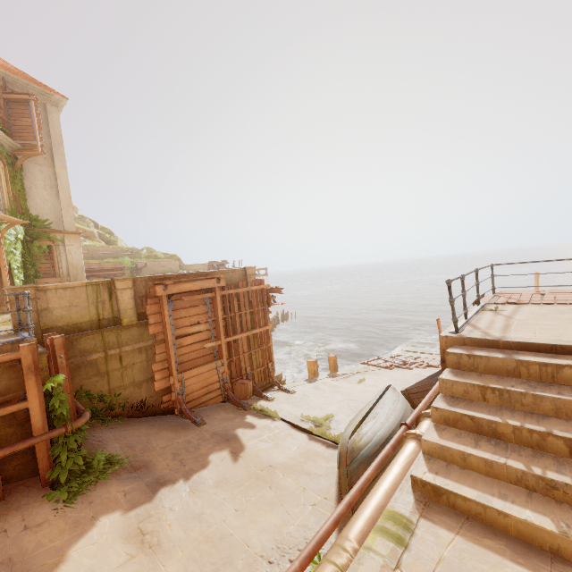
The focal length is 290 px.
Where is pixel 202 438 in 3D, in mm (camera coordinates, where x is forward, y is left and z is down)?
(8180, 2390, 4358)

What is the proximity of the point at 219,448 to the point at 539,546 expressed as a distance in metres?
6.78

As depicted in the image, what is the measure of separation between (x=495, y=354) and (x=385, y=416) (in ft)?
11.7

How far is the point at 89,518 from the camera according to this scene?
529 centimetres

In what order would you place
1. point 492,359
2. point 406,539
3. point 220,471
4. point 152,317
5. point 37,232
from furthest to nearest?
1. point 37,232
2. point 152,317
3. point 220,471
4. point 492,359
5. point 406,539

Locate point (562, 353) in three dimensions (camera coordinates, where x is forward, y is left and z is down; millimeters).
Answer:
(4180, -4043, 986)

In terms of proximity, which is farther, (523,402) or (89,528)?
(89,528)

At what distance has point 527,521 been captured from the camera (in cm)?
278

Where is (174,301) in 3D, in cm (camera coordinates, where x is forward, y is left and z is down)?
(1000, 389, 55)

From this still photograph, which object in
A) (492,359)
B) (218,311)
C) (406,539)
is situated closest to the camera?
(406,539)

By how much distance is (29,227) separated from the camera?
52.5 feet

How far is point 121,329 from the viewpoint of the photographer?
8867 mm

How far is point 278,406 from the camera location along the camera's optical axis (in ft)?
34.8

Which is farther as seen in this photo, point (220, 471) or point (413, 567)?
point (220, 471)

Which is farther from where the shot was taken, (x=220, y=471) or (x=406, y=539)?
(x=220, y=471)

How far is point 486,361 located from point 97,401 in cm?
967

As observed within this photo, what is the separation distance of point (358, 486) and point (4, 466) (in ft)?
22.2

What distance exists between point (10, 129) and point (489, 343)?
23.4m

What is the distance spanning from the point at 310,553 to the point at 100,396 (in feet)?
24.3

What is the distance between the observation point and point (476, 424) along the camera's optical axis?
381 centimetres

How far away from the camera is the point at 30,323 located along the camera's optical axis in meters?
6.04

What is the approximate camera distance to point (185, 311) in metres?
10.3

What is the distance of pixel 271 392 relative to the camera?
12.1m
